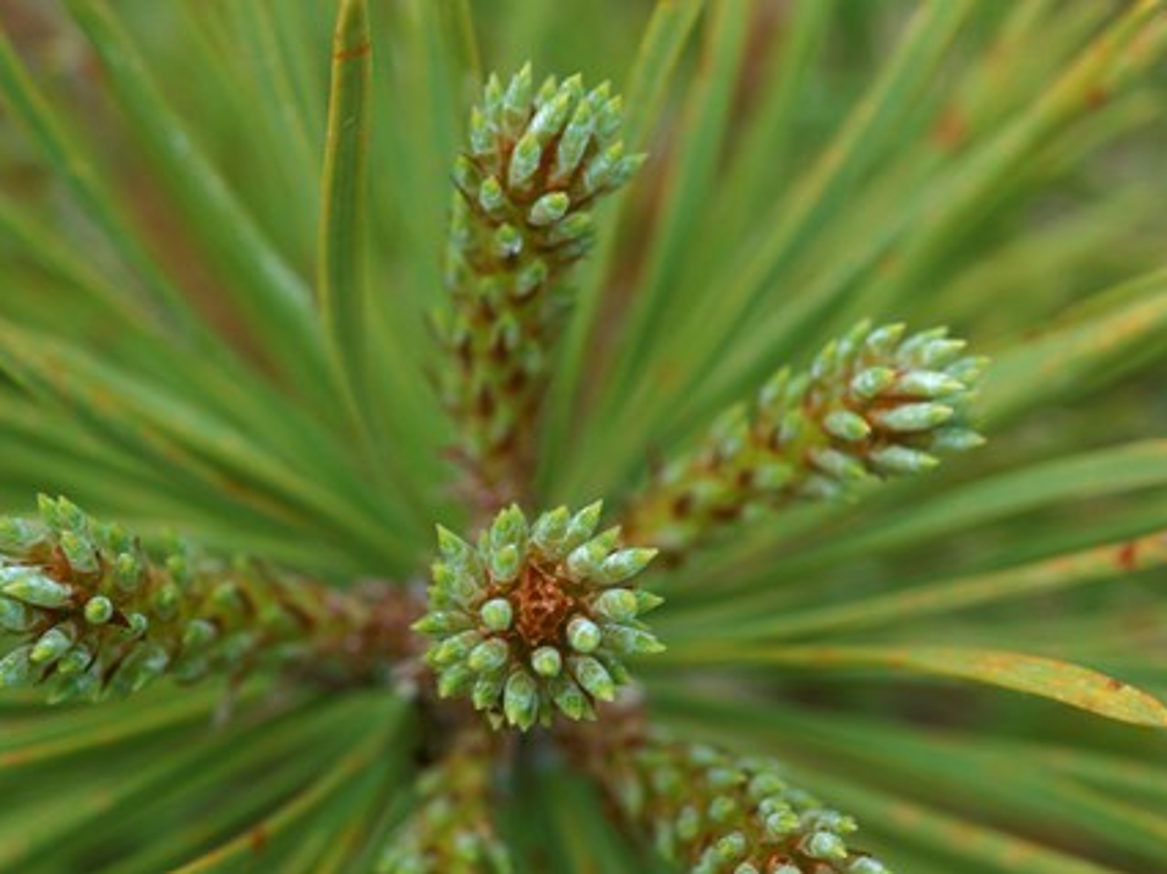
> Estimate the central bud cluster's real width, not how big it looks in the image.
0.012 m
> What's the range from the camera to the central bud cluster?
0.127 m
